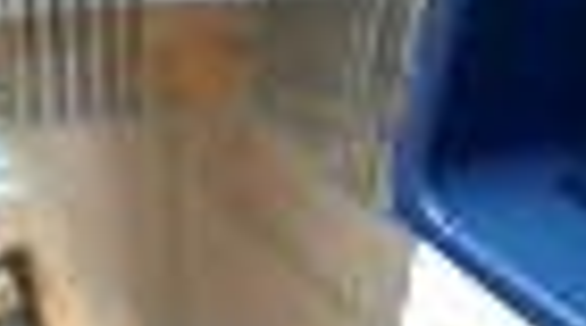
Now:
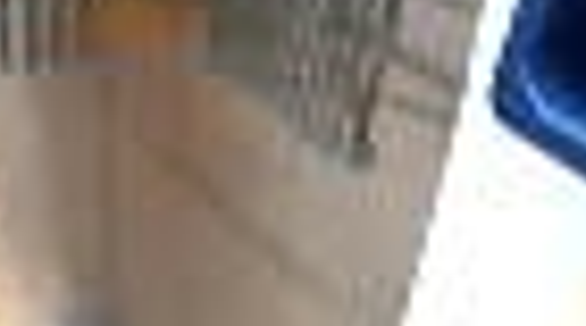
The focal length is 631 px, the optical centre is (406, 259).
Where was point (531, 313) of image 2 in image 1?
out of view
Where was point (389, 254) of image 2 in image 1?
hidden
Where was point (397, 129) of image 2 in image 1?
hidden
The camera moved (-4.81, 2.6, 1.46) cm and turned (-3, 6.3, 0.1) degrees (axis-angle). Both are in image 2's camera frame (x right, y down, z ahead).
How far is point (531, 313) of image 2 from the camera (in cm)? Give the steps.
In image 1: out of view, so can't triangulate
Depth by eye: about 33.0 cm
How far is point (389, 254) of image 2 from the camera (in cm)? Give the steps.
In image 1: hidden, so can't triangulate
Depth by eye: about 154.6 cm
